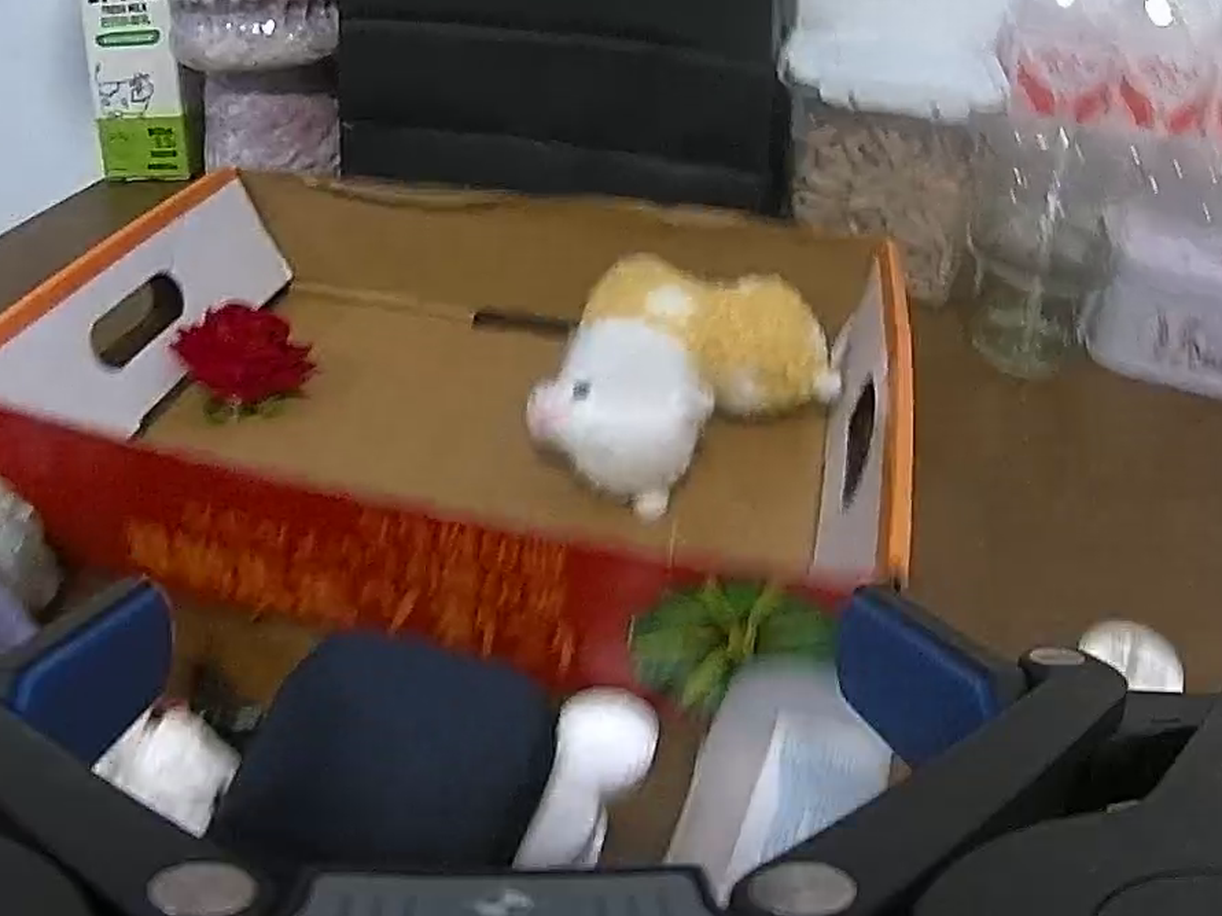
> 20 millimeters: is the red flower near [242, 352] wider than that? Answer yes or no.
yes
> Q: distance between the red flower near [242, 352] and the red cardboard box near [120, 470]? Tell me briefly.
Estimated: 133 millimeters.
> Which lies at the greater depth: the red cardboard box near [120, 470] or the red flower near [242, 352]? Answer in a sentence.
The more distant is the red flower.
